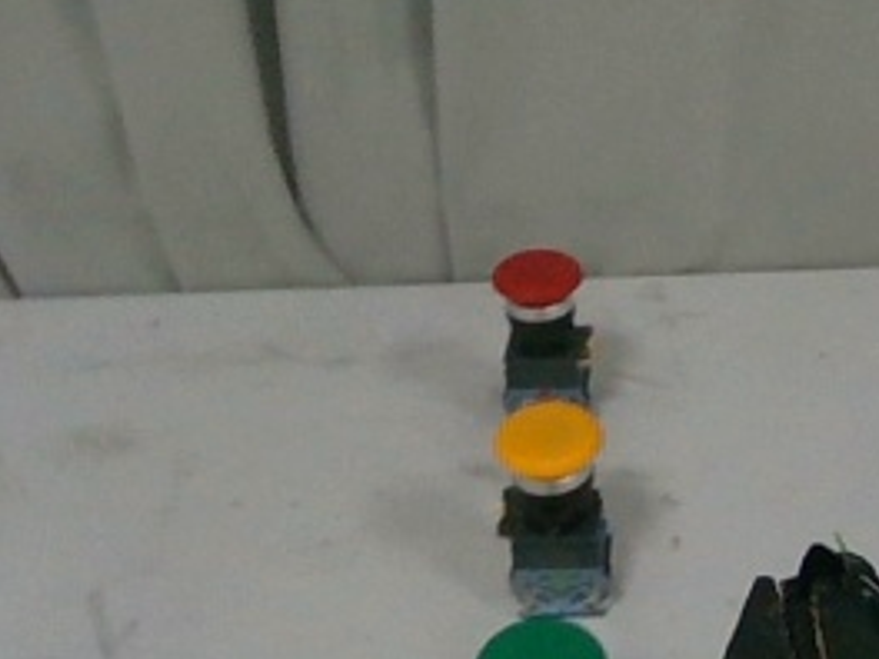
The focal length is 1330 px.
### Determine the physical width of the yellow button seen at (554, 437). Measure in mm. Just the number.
36

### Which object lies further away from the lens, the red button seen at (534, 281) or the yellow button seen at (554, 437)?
red button

